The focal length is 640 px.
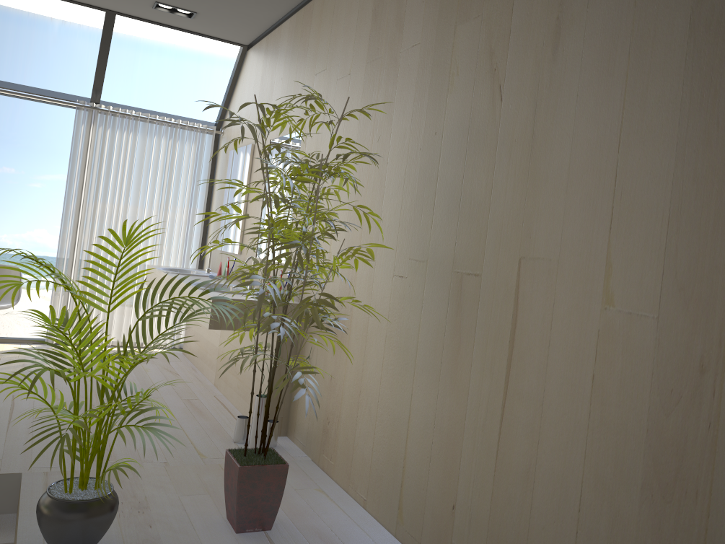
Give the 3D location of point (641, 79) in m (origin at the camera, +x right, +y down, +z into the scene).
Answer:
(0.76, -0.53, 1.72)

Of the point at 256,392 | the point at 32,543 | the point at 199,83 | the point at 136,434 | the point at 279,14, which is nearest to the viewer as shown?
the point at 32,543

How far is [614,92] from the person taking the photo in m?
1.80

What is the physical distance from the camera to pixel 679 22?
63.9 inches

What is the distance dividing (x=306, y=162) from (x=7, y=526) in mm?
1932

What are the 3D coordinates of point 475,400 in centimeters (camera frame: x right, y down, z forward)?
(39, 45, 225)

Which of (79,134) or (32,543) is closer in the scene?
(32,543)

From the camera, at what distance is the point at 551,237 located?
77.9 inches

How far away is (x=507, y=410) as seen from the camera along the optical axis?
2.10 metres

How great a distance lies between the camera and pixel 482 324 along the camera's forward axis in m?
2.24

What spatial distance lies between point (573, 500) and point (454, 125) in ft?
4.64

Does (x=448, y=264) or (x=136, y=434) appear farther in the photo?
(x=136, y=434)

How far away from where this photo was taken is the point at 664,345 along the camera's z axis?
160 cm

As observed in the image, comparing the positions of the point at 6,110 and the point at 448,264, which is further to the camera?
the point at 6,110

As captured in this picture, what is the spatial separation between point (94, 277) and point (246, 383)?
223 centimetres

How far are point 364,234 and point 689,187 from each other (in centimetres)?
175

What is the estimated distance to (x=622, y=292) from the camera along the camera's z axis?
1723 millimetres

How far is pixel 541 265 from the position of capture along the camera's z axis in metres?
2.01

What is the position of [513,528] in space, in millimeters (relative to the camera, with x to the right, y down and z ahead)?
(470, 794, 2029)

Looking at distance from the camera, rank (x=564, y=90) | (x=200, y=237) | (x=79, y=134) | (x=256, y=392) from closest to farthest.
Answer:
(x=564, y=90), (x=256, y=392), (x=79, y=134), (x=200, y=237)

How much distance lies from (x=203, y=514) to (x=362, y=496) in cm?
70

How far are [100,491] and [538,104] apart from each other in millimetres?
1967

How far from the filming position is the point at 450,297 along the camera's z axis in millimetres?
2432
